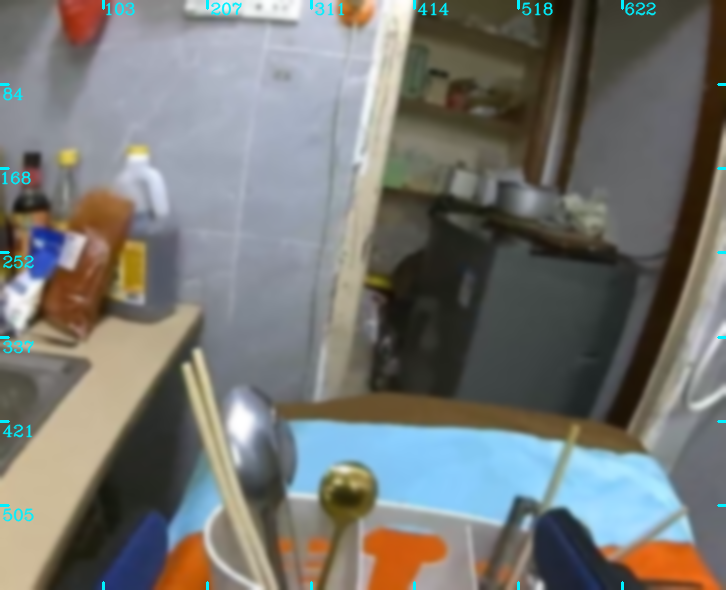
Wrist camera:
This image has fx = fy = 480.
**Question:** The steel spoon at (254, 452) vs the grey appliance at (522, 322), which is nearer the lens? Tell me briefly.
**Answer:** Closer: the steel spoon

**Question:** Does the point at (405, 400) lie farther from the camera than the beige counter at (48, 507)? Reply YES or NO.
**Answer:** YES.

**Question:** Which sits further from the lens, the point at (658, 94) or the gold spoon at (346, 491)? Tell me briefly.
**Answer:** Probably the point at (658, 94).

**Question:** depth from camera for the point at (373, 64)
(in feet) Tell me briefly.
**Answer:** About 2.2 feet.

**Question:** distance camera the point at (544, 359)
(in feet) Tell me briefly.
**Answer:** Roughly 4.1 feet from the viewpoint.

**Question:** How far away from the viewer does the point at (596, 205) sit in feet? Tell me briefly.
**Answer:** Depth: 4.8 feet.

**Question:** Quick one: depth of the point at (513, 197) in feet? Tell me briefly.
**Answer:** Depth: 4.8 feet.

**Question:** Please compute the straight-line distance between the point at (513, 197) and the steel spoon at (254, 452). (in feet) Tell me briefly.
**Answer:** Around 4.7 feet, point to point.

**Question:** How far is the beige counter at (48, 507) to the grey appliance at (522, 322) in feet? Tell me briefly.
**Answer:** Just about 3.7 feet.

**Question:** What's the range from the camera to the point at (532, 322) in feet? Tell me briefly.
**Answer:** 4.0 feet, roughly.

